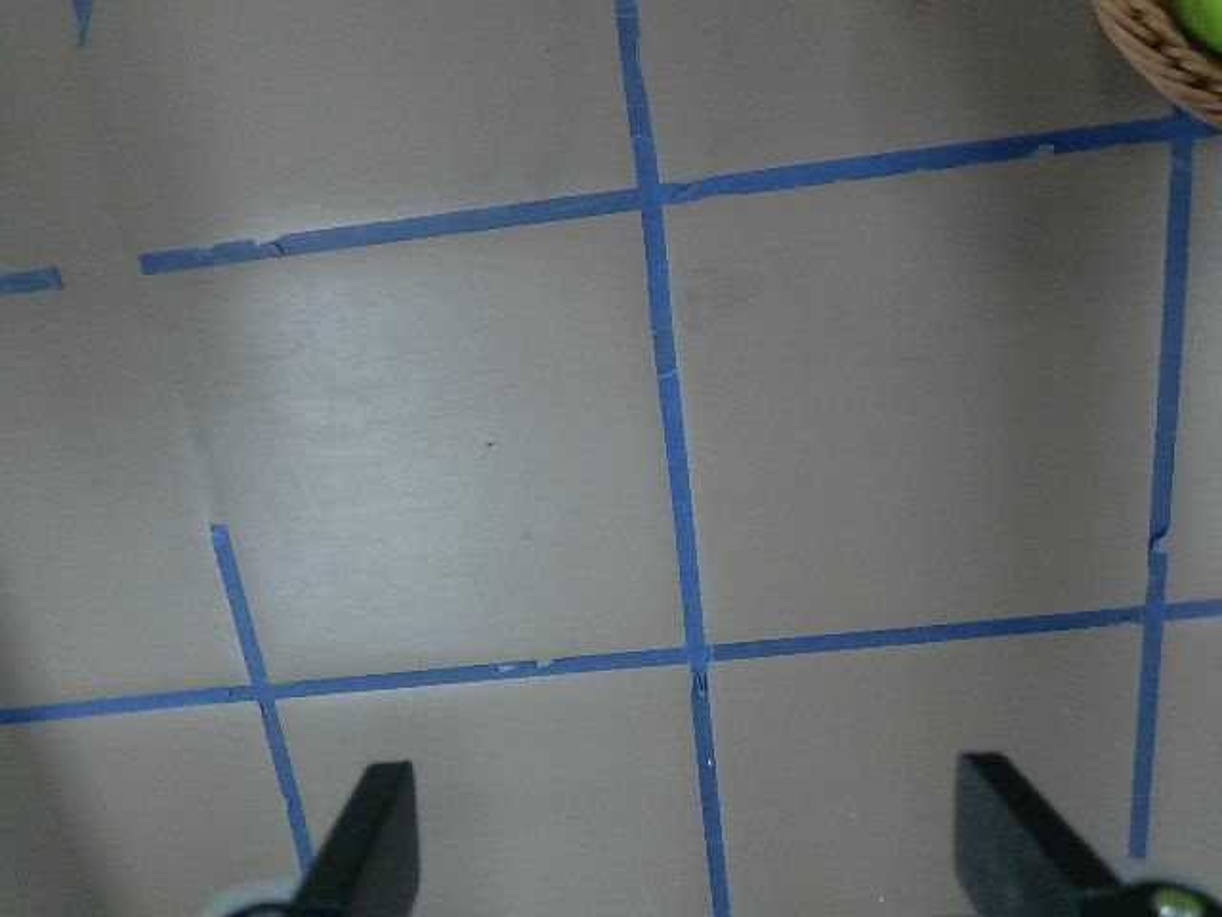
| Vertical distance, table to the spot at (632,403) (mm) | 0 |
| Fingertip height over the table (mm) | 290 |
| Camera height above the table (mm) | 425 |
